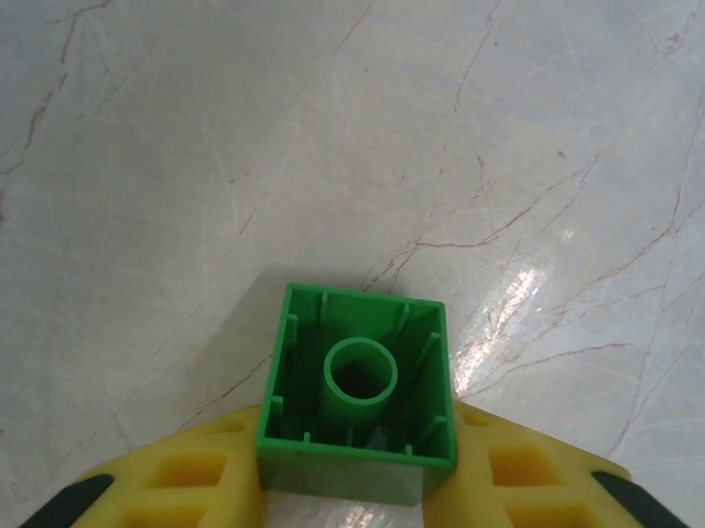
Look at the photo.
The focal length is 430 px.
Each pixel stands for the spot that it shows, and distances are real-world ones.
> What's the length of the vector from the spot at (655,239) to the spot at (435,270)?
5.5 centimeters
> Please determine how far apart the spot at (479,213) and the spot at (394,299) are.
3.2 centimeters
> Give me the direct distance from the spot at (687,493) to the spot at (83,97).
16.9 centimeters
